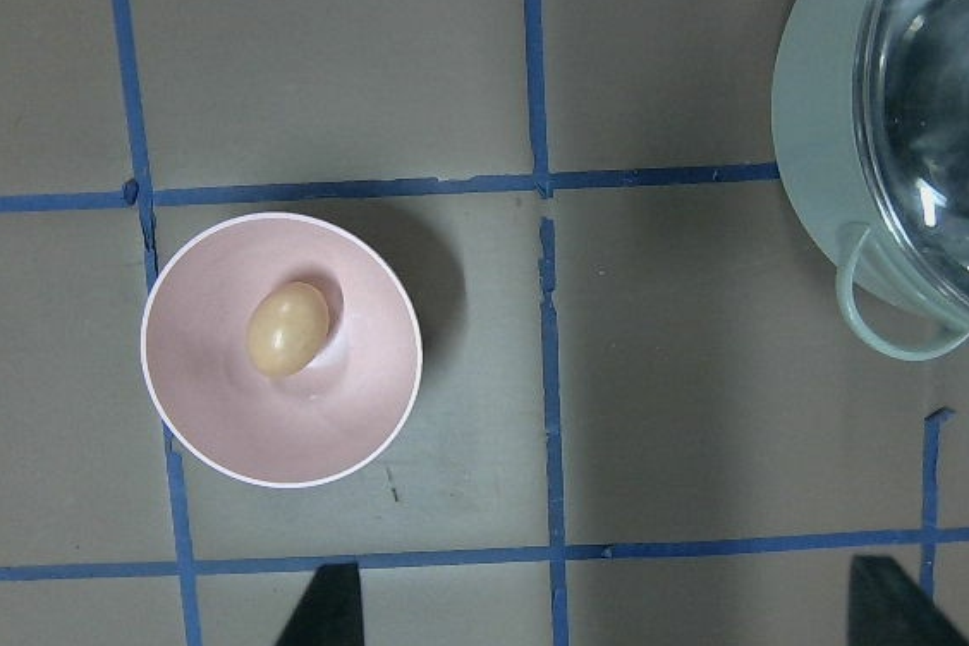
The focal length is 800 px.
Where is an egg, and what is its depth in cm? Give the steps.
Pixel: (289, 322)
Edges: (254, 363), (322, 295)
Apparent span = sqrt((322 - 254)^2 + (363 - 295)^2) = 96 px
Real span ≈ 5.3 cm
Depth = focal length * real span / apparent span = 800 * 5.3 / 96 = 44.2 cm
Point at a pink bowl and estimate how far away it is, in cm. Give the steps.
Pixel: (304, 428)
Edges: (281, 213), (281, 487)
Apparent span = 487 - 213 = 274 px
Real span ≈ 14.9 cm
Depth = focal length * real span / apparent span = 800 * 14.9 / 274 = 43.5 cm
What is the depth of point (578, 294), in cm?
48.7
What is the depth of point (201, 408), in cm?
44.6
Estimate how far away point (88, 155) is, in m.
0.472
